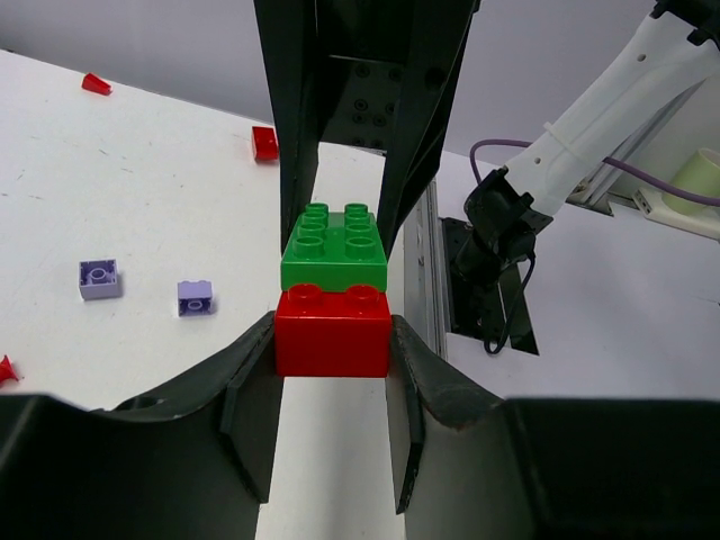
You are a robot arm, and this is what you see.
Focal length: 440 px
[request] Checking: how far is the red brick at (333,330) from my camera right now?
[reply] 4.7 in.
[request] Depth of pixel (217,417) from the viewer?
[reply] 2.9 in.
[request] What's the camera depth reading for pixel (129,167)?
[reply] 21.9 in.
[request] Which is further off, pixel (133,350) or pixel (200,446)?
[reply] Pixel (133,350).
